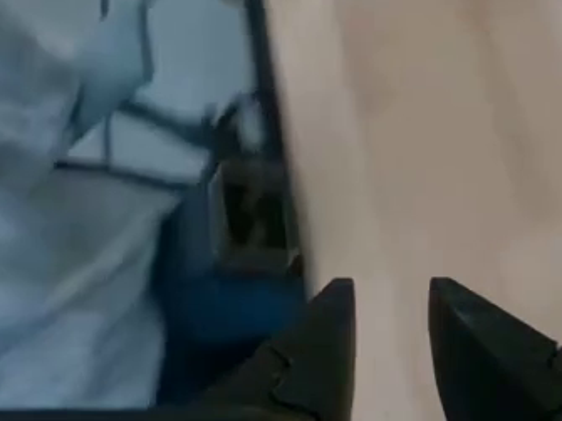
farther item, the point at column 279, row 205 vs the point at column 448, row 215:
The point at column 279, row 205
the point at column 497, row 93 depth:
8in
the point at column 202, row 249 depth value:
9in
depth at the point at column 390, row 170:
9in
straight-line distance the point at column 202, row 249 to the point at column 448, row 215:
4in
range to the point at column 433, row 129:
9in
